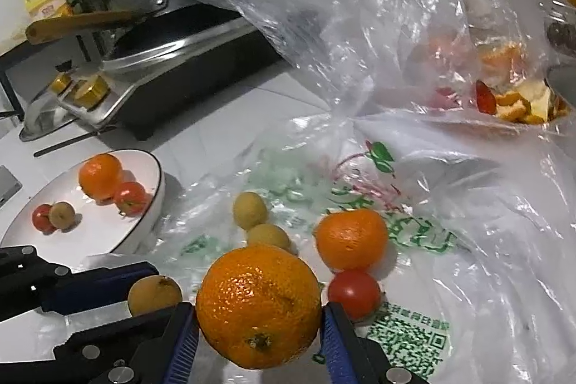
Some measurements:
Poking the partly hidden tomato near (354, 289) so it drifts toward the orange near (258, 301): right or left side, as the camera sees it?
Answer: Right.
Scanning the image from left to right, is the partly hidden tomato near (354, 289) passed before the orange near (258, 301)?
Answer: No.
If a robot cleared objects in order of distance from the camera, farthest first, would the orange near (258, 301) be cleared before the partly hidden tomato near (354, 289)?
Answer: No.
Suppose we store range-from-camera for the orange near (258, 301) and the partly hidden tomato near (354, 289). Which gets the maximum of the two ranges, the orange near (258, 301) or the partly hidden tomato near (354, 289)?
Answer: The partly hidden tomato.
